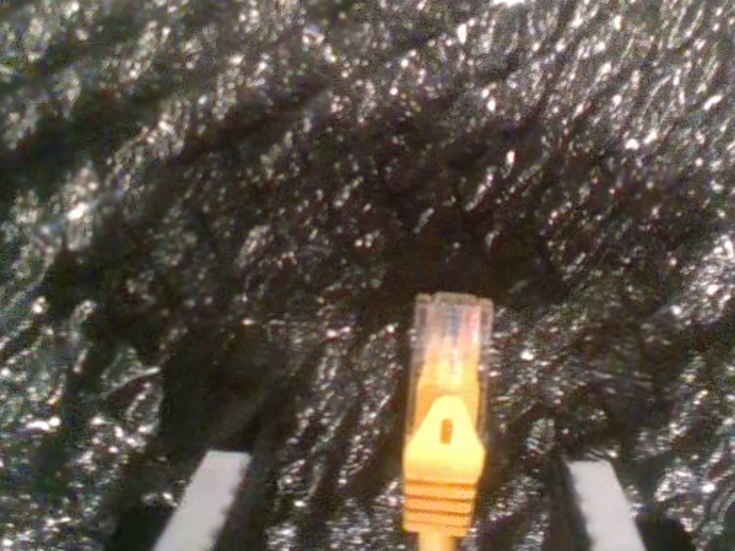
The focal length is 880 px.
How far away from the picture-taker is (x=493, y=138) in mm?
129

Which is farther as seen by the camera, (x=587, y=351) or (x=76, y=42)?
(x=587, y=351)

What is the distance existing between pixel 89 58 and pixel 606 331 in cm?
8.7

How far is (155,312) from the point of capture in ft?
0.438

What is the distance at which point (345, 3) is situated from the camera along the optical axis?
0.121 metres

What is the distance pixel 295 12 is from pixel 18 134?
0.134 ft

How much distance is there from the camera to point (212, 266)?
131 millimetres

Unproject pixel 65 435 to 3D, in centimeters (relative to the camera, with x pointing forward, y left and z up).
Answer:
(14.0, 4.7, -2.5)

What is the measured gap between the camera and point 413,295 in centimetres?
13.6

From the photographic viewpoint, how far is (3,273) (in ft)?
0.424

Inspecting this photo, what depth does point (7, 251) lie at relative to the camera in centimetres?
12.8

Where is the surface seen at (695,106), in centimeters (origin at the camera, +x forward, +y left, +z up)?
(13.0, -4.9, 2.5)

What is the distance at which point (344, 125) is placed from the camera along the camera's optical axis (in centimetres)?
12.6

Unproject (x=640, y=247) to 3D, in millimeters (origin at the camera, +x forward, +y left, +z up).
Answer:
(136, -42, 4)

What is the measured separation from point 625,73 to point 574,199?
0.064ft

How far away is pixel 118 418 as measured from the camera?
140mm

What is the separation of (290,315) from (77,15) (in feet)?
0.167

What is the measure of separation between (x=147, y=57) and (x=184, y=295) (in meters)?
0.034
